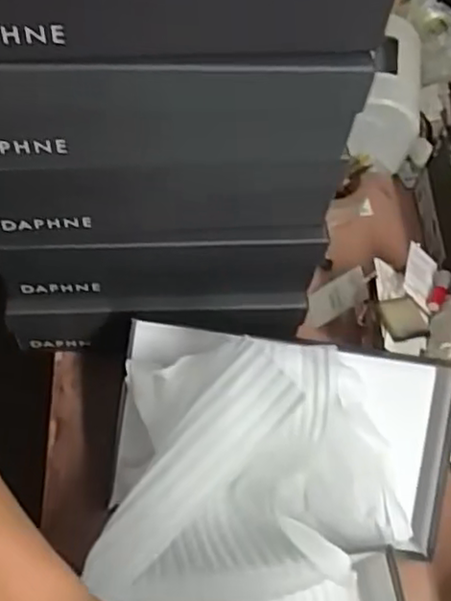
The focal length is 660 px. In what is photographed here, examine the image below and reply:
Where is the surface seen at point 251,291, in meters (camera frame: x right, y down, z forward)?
(0.026, -0.010, 0.664)

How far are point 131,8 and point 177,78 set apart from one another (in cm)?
5.8

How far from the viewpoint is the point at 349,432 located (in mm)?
606

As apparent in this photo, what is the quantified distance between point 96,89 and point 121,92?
16 mm

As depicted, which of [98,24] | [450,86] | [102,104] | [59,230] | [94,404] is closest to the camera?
[98,24]

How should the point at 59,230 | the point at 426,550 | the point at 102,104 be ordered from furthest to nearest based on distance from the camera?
the point at 426,550
the point at 59,230
the point at 102,104

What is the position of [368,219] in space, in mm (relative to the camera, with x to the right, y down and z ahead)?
(190, -108, 867)

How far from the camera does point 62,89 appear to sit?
0.420 meters

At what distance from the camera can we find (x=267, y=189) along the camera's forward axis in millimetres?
552

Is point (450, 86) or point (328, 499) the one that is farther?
point (450, 86)

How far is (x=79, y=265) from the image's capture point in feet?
1.972

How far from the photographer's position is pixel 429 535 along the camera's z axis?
0.626 metres

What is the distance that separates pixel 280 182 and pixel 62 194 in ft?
0.599

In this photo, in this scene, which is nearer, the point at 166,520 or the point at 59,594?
the point at 59,594

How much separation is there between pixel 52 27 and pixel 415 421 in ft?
1.512

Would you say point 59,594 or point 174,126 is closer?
point 59,594

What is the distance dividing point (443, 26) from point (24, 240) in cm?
67.8

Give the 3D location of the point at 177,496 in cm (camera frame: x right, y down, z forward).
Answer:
(-3.7, 14.8, 51.6)

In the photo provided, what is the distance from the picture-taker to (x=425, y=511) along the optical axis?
2.069 feet

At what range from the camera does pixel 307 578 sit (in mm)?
544

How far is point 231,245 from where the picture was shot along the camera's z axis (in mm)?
594

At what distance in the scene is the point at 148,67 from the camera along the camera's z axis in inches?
16.32

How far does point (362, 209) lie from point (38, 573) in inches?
23.73
